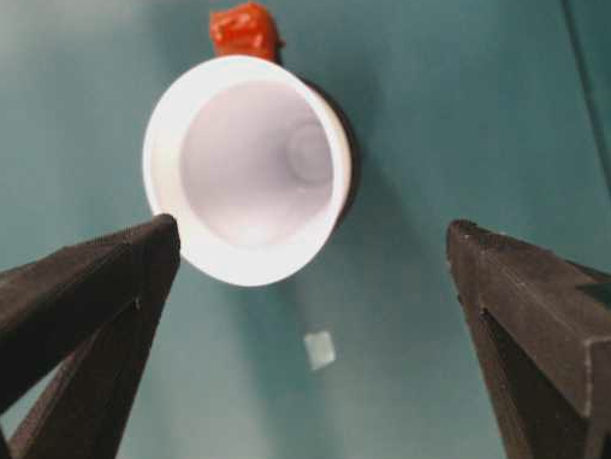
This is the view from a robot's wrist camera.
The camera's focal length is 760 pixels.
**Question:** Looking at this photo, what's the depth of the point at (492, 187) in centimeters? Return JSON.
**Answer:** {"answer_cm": 35.4}

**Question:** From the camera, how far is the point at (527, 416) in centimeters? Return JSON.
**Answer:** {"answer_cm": 9.6}

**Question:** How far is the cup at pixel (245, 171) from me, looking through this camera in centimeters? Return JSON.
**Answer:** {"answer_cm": 33.0}

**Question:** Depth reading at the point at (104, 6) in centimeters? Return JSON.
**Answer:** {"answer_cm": 36.1}

